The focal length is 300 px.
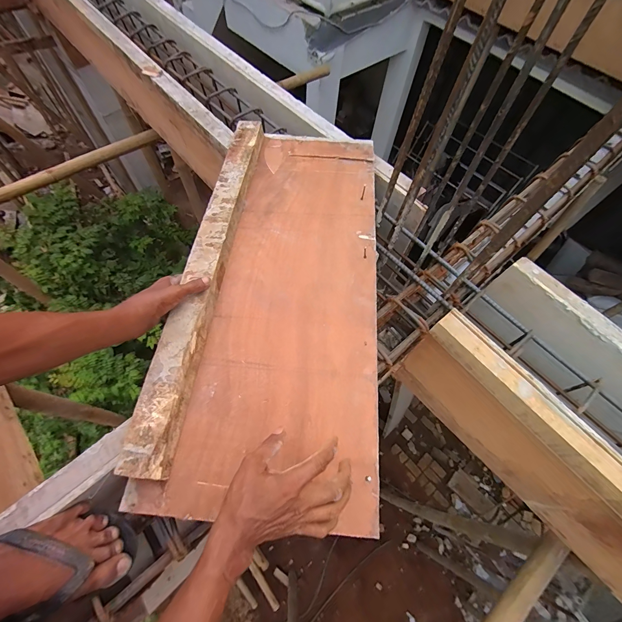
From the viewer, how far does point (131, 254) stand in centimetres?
222.5

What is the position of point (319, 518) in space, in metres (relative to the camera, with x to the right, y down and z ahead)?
(0.010, 0.225, 0.328)

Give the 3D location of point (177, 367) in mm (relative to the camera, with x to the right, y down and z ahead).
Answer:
(-202, 85, 458)

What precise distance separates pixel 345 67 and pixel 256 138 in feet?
7.19

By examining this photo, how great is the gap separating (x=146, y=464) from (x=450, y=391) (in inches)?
25.66

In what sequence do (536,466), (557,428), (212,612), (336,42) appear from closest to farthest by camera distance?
1. (212,612)
2. (557,428)
3. (536,466)
4. (336,42)

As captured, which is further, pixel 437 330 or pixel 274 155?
pixel 274 155

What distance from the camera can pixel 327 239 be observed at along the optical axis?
620 mm

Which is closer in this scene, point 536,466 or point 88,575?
point 88,575

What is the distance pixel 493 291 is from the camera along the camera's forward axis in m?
0.68

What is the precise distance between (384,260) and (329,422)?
423 mm

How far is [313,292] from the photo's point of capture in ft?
1.84

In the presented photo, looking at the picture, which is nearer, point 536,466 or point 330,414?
point 330,414

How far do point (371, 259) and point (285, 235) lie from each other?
0.19 meters

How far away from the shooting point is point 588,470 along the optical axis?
492 mm

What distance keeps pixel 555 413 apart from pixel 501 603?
725mm

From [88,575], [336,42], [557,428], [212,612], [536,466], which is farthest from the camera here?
[336,42]

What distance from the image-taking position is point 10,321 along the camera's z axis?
0.31m

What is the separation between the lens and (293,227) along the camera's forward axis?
2.096ft

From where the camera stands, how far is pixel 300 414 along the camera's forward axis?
0.46 meters

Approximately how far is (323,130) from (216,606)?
3.082ft

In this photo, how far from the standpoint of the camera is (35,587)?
0.36m

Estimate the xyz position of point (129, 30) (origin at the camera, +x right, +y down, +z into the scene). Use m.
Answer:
(-0.710, -1.099, 1.182)
